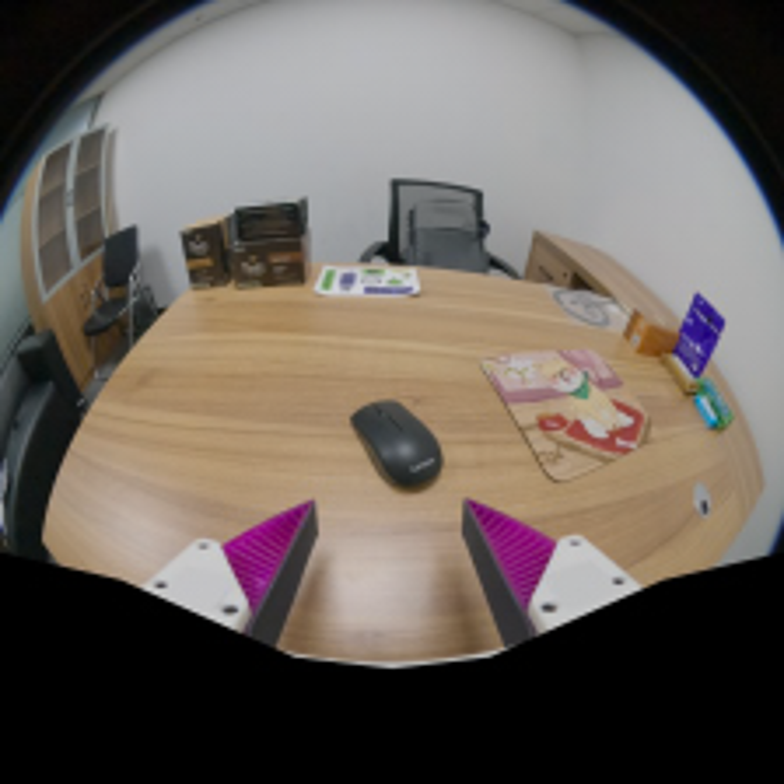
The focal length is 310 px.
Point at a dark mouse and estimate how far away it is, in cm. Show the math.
Position in the image: (400, 446)
Edges: (376, 463), (419, 420)
Size in the image = sqrt((419 - 376)^2 + (463 - 420)^2) = 61 px
Physical size ≈ 5.7 cm
Depth = focal length * physical size / size in the image = 310 * 5.7 / 61 = 29.0 cm
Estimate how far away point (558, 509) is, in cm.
26.0
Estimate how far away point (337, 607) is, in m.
0.189
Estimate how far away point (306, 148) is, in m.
1.205
